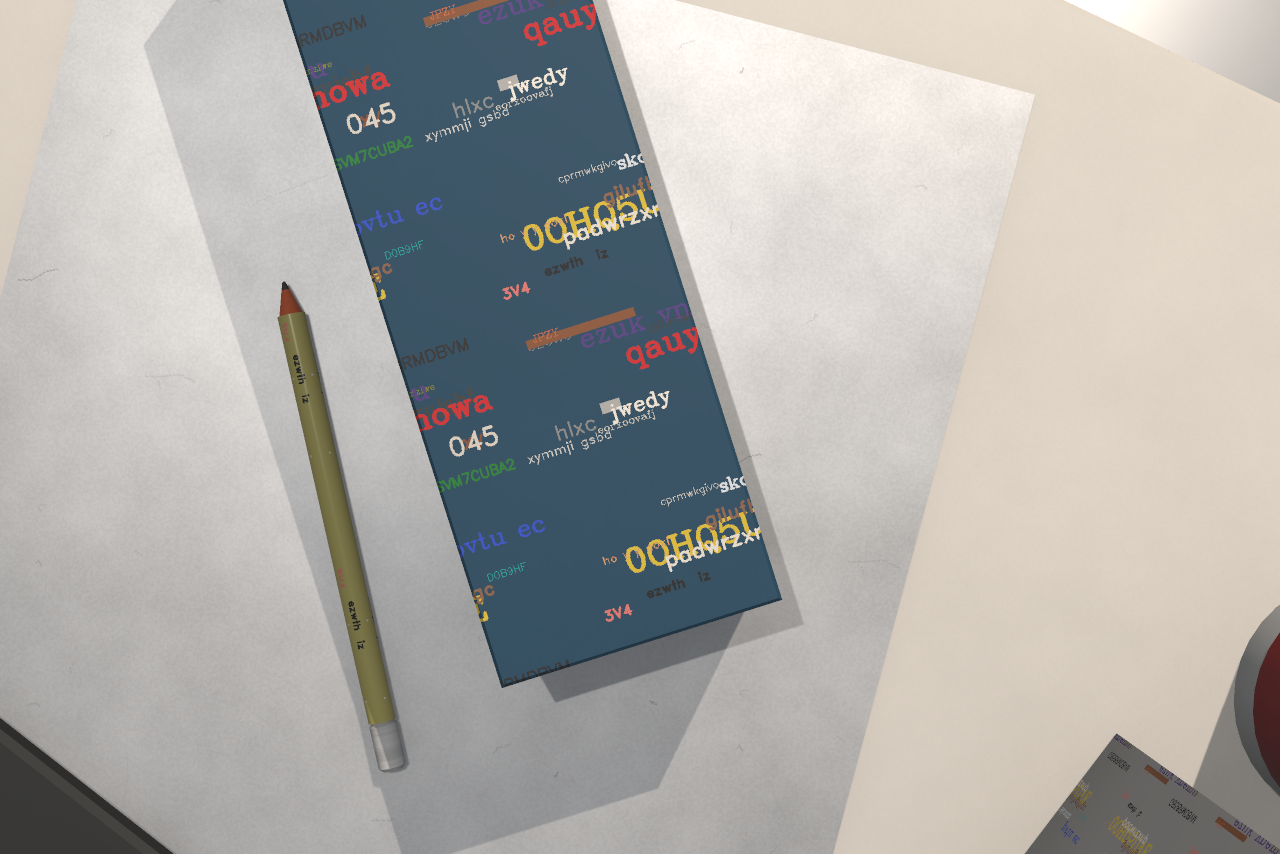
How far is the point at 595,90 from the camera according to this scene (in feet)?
1.277

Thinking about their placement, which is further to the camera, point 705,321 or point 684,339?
point 705,321

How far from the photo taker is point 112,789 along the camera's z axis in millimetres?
459

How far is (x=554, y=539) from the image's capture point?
391 mm

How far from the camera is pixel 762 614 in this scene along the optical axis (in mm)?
457

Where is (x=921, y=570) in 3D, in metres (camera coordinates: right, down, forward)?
(0.077, 0.039, 0.459)

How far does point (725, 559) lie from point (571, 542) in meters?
0.036

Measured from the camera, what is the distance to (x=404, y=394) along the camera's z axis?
1.500ft

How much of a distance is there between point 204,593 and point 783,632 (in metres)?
0.157

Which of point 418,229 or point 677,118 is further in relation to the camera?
point 677,118

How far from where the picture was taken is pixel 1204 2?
132.0 cm

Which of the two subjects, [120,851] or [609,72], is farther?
[120,851]

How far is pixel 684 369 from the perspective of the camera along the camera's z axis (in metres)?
0.390

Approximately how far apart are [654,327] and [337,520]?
11.4cm

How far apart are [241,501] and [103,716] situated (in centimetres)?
7.0

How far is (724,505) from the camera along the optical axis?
390mm

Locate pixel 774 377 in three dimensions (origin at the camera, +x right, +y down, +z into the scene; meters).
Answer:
(0.036, -0.013, 0.456)

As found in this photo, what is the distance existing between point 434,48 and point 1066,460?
0.202 m

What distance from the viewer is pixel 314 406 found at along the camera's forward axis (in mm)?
450

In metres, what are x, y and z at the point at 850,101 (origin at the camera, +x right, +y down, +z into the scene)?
(0.057, -0.088, 0.455)

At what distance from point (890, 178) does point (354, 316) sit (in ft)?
0.491
